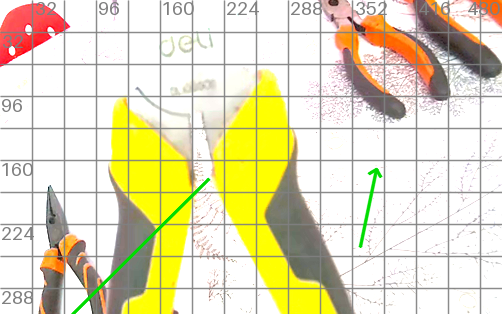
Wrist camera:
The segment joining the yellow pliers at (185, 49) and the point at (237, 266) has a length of 24.1 cm.
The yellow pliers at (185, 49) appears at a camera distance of 7.2 cm.
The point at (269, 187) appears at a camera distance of 7.3 cm.
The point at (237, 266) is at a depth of 29.7 cm.
